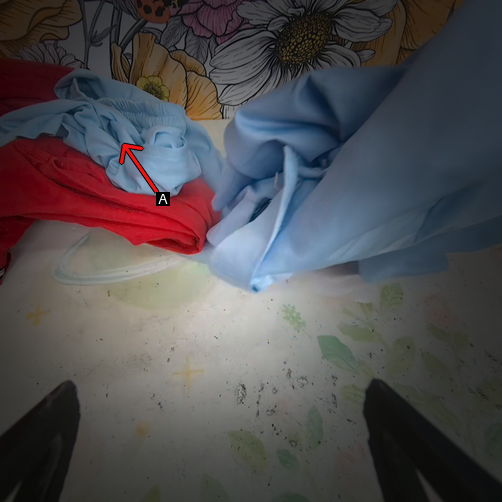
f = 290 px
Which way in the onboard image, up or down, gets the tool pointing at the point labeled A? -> Up.
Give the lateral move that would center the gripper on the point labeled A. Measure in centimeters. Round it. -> 11 cm left.
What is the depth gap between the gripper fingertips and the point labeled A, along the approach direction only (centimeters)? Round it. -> 27 cm.
